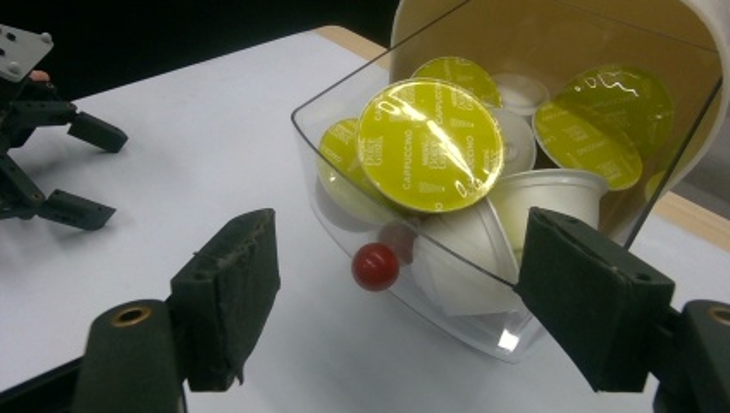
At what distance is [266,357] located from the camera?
0.762ft

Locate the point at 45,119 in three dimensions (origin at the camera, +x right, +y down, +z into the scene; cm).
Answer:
(-25.1, -6.8, 29.2)

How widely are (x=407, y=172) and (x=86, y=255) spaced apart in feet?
0.848

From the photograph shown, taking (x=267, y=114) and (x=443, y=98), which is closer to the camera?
(x=443, y=98)

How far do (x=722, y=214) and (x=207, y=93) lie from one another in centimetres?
182.3

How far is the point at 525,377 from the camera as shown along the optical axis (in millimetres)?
238

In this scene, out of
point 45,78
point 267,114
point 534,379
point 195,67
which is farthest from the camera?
point 195,67

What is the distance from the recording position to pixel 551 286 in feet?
0.276

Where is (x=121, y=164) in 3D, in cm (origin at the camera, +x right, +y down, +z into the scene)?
(-22.0, -3.8, 33.7)

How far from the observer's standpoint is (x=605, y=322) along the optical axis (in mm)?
69

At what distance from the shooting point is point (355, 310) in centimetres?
25.9

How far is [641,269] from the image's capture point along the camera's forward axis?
0.068 meters

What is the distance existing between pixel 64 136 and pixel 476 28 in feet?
1.240

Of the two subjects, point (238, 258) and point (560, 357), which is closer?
point (238, 258)

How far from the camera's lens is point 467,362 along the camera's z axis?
0.241m

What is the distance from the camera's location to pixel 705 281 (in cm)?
30.5

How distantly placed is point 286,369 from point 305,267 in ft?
0.242

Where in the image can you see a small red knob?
[376, 265]
